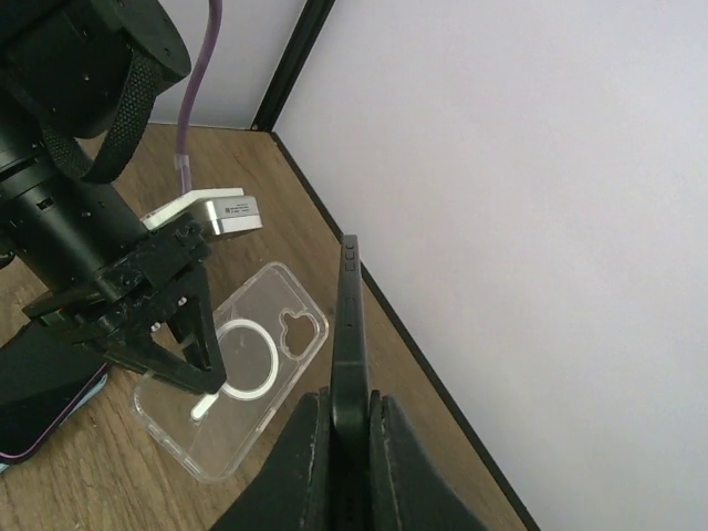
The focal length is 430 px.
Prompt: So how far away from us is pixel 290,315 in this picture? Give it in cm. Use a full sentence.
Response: Pixel 290,315 sits 33.1 cm from the camera.

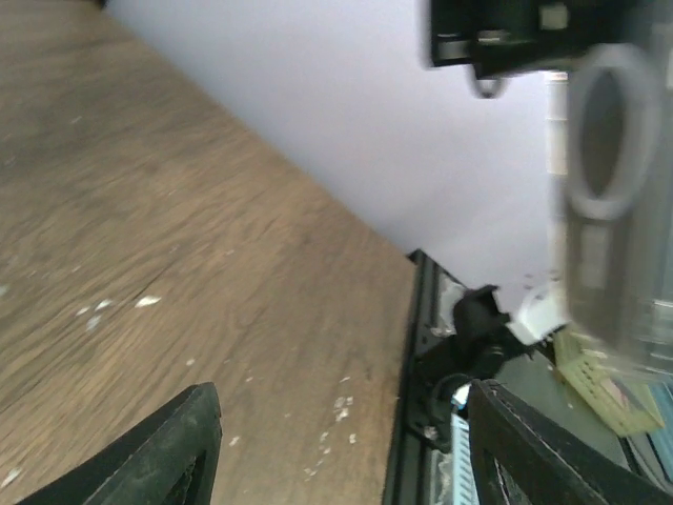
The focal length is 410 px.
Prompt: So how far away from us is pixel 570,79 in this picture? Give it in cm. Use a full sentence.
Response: Pixel 570,79 sits 14.4 cm from the camera.

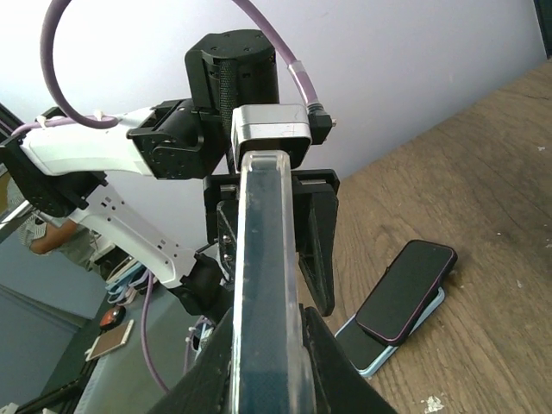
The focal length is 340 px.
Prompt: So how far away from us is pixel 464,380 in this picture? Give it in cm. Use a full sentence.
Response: Pixel 464,380 sits 34.6 cm from the camera.

